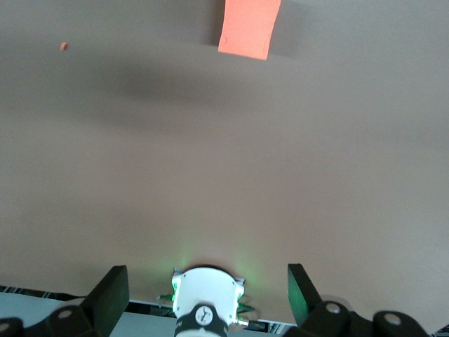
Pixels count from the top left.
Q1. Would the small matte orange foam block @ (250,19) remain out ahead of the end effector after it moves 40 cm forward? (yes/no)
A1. No

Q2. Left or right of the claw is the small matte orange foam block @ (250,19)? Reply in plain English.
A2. The lateral correction needed for the small matte orange foam block @ (250,19) is to the right.

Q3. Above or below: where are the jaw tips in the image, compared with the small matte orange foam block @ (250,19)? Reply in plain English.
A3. The jaw tips appear below the small matte orange foam block @ (250,19) in the image.

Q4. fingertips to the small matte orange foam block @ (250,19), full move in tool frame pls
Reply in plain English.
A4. The TCP reaches the small matte orange foam block @ (250,19) after a tool-frame translation of 3.9 cm to the right, 20.9 cm up and 16.1 cm forward.

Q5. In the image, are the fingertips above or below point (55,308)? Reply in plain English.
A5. The fingertips appear above point (55,308) in the image.

